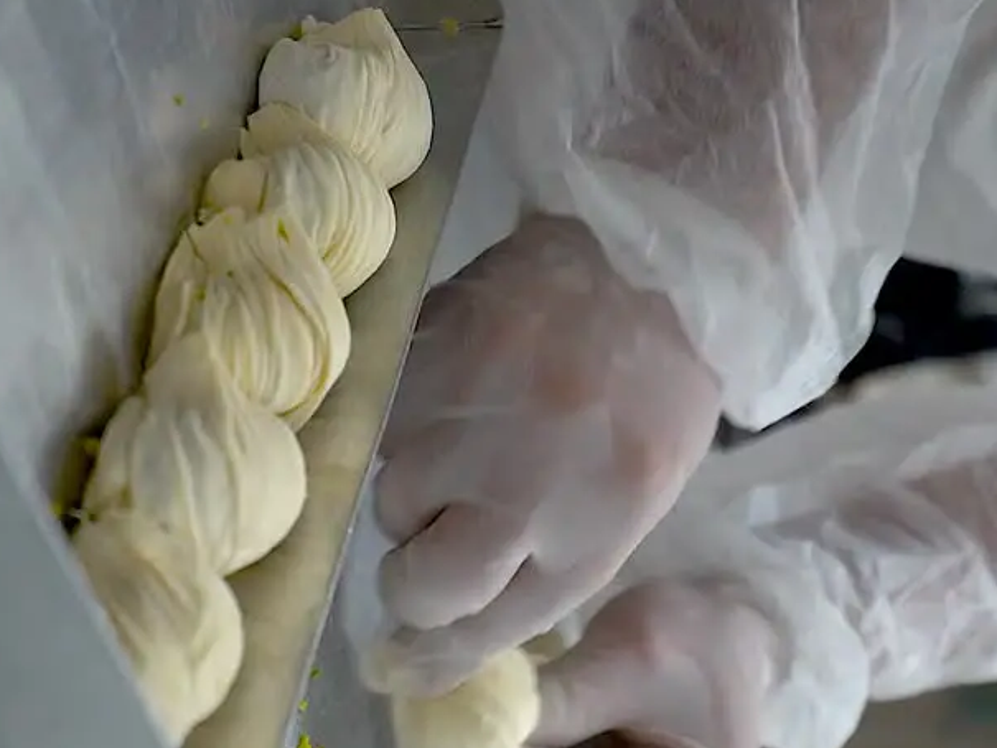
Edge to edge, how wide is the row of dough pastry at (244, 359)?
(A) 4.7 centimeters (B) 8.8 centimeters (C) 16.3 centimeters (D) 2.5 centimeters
A
